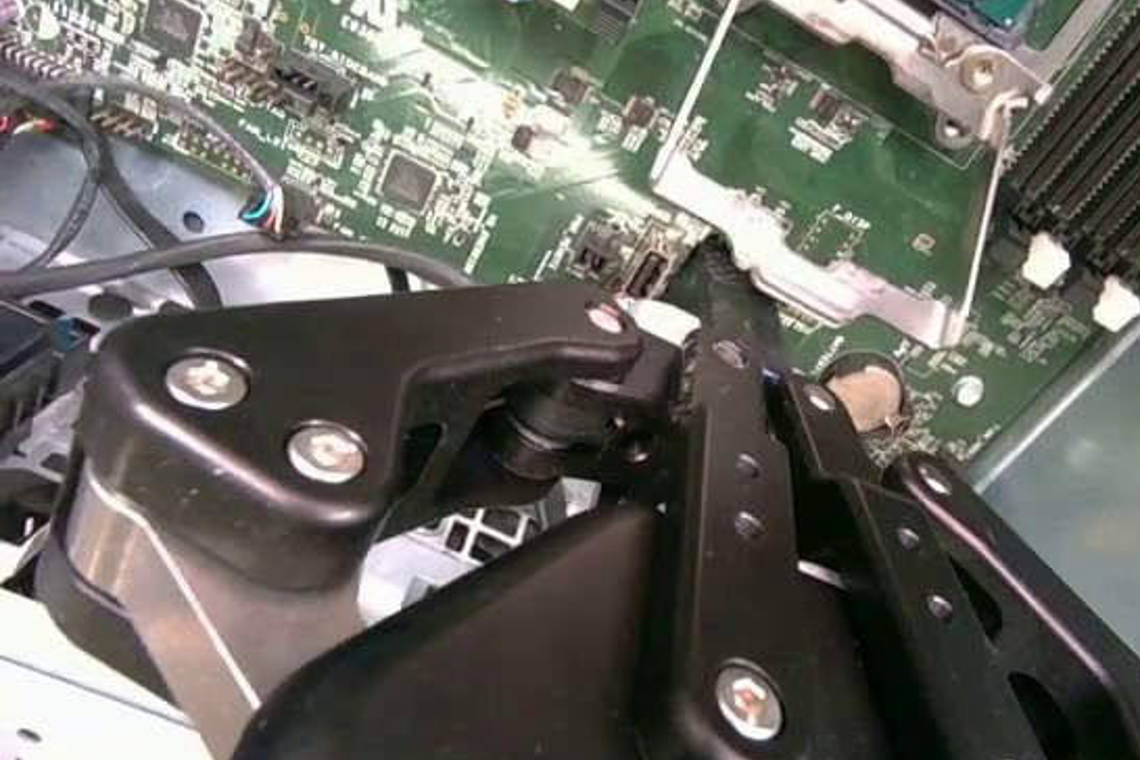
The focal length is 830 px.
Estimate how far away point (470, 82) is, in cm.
18.0
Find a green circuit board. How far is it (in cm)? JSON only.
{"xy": [504, 130], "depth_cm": 18.6}
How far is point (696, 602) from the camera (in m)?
0.069
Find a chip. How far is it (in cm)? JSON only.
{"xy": [174, 26], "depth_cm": 17.7}
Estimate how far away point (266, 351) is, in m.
0.077
